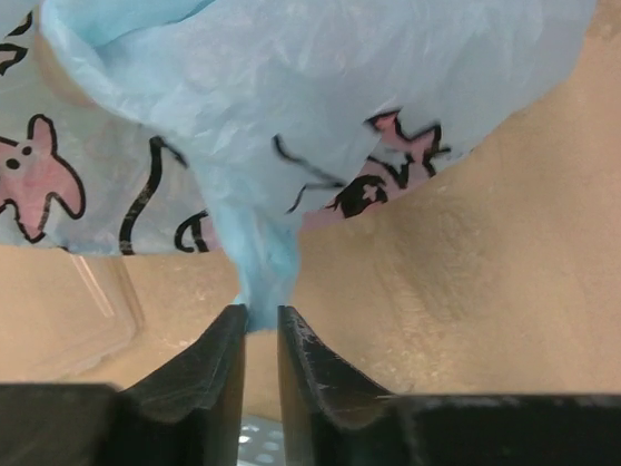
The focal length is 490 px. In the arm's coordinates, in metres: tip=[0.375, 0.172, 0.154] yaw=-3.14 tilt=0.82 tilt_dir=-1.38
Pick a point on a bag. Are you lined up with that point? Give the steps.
Bag: pixel (291, 83)
Where the gripper would land if lowered vertically: (307, 275)
Offset right in the image ≈ 0.013 m, ignoring height (the point only appears left of the landing spot because of the viewpoint)
Offset up in the image ≈ 0.063 m
Image right, in the arm's axes = (cos(yaw), sin(yaw)) = (cos(-3.14), sin(-3.14)) = (-1.000, -0.002)
Image up, in the arm's axes = (-sin(yaw), cos(yaw)) = (0.002, -1.000)
Move = offset right × image right + offset up × image up = 0.013 × (-1.000, -0.002) + 0.063 × (0.002, -1.000) = (-0.013, -0.063) m
Target = tip + move = (0.375, 0.172) + (-0.013, -0.063) = (0.362, 0.109) m
Distance to move = √((-0.013)² + (-0.063)²) = 0.064 m
Lined up (within 0.02 m)? 0.064 ≥ 0.02, so no
